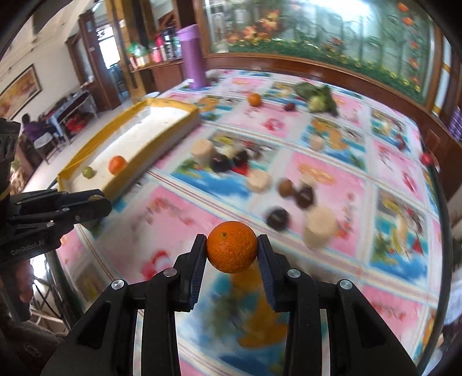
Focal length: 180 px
If the orange at 231,243 were picked up and set down at the green fruit at 89,173, it would have traveled across the image to the left.
If the robot picked up the green fruit at 89,173, it would carry it to the tall purple bottle at 198,75 by moving it to the right in the frame.
Distance to the camera of the green fruit at 89,173, compared with the tall purple bottle at 198,75: closer.
versus the tall purple bottle at 198,75, the orange at 231,243 in camera depth: closer
